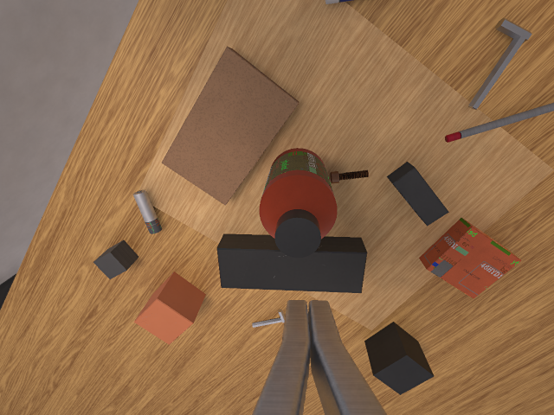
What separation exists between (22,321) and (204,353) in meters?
0.27

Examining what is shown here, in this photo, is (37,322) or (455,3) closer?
(455,3)

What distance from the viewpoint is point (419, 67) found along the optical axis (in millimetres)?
255

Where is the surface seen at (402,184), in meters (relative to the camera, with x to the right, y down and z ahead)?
(0.121, -0.022, 0.277)

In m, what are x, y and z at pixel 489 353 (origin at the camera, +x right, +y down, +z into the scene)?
(0.288, 0.198, 0.389)

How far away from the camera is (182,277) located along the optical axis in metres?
0.37

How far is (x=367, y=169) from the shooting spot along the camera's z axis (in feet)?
0.97

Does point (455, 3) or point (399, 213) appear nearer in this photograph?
point (455, 3)

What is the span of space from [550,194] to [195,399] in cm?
56.1

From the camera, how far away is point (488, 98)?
263mm

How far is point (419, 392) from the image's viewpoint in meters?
0.43

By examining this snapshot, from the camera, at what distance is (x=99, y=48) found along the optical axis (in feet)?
2.42

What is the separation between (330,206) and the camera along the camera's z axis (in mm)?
210

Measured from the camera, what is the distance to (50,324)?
425 millimetres

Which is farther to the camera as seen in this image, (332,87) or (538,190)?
(538,190)

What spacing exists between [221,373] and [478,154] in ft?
1.47

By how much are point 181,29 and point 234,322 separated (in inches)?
13.80
